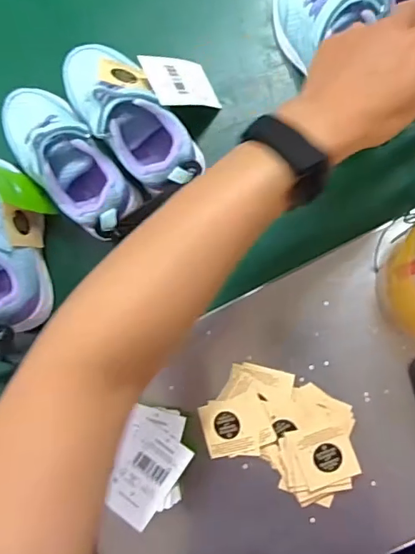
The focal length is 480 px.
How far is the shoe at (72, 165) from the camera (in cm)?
42.4
